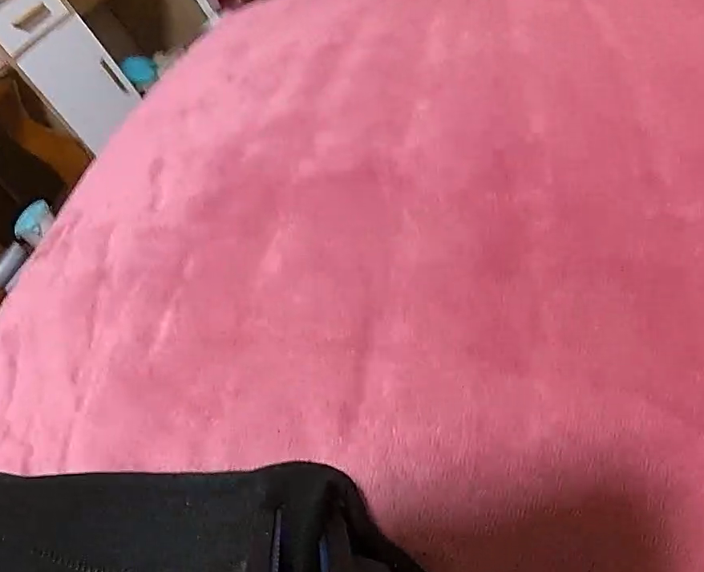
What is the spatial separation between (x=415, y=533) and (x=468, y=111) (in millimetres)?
175

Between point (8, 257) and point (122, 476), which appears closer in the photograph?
point (122, 476)

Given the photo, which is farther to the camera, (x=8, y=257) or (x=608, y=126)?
(x=8, y=257)

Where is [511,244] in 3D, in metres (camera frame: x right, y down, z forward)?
(0.051, -0.015, 0.153)

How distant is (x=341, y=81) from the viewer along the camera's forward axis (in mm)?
267

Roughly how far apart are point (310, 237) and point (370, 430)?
8.5 centimetres

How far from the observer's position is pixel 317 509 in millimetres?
103

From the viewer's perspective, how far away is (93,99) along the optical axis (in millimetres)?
1247

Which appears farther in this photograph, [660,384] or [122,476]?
[122,476]

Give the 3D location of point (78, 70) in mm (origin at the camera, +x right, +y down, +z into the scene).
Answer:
(-752, -674, 1182)

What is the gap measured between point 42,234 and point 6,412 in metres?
1.044

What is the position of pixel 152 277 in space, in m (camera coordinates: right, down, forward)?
(-0.091, -0.006, 0.216)

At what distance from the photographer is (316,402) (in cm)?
14.2

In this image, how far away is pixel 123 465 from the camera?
154 mm

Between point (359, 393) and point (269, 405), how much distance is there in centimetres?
3.0

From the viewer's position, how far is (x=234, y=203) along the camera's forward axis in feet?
0.740

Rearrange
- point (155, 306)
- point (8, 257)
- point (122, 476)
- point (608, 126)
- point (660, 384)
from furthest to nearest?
point (8, 257) → point (155, 306) → point (608, 126) → point (122, 476) → point (660, 384)

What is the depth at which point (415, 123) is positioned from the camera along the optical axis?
0.214 m

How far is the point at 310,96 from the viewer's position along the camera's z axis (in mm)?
269

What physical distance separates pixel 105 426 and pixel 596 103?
24.5 centimetres

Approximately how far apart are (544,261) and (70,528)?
0.565 feet

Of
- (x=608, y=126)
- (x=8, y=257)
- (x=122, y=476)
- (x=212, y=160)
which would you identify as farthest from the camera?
(x=8, y=257)

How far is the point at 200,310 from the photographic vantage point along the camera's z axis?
18.7cm
